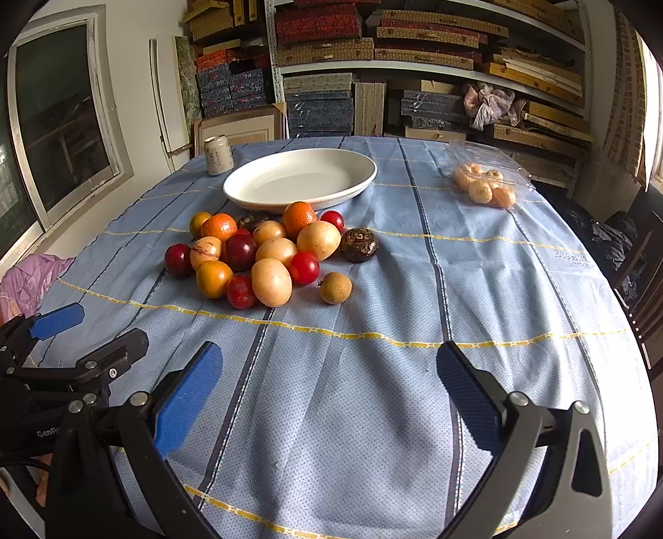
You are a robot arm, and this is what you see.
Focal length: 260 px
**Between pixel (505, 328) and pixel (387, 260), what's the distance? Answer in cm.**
It comes to 14.3 cm.

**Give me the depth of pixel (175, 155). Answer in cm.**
Close to 136.0 cm.

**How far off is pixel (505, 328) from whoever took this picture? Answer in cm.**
The depth is 20.0 cm.

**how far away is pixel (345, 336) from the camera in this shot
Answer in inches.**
About 8.4 in.

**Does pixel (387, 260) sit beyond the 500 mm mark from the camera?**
no

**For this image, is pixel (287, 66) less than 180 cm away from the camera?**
yes

